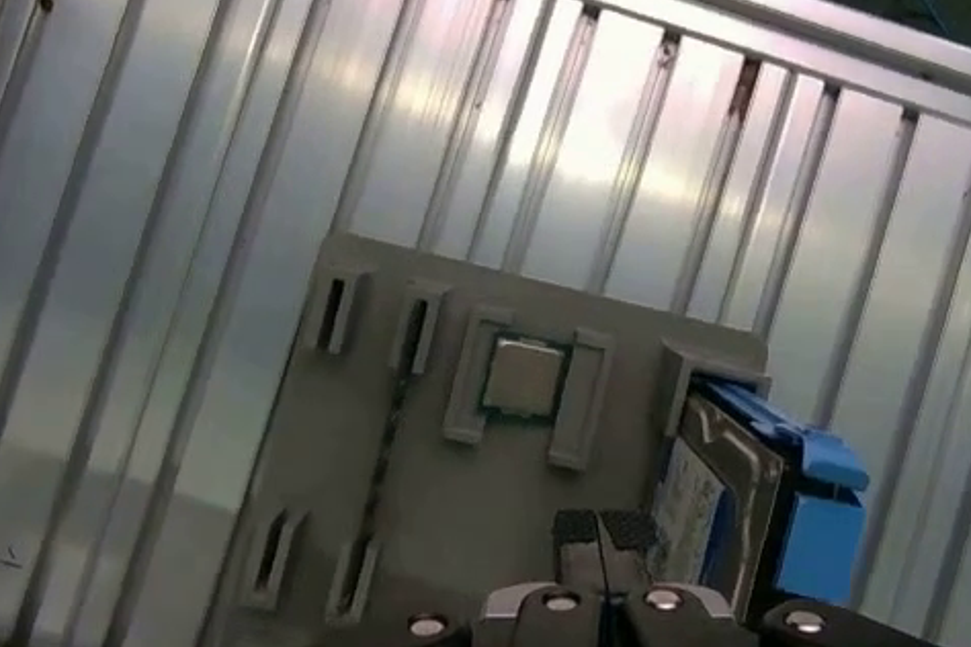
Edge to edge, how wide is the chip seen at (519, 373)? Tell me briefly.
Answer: Probably around 3.2 cm.
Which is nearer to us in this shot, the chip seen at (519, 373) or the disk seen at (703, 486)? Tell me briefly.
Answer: The disk, it seems.
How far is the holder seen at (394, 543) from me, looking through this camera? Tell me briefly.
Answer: Somewhere near 36.1 cm.
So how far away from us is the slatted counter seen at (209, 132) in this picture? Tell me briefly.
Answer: The slatted counter seen at (209, 132) sits about 37.0 cm away.
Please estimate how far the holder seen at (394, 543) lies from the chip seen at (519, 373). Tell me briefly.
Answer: Around 9.5 cm, point to point.
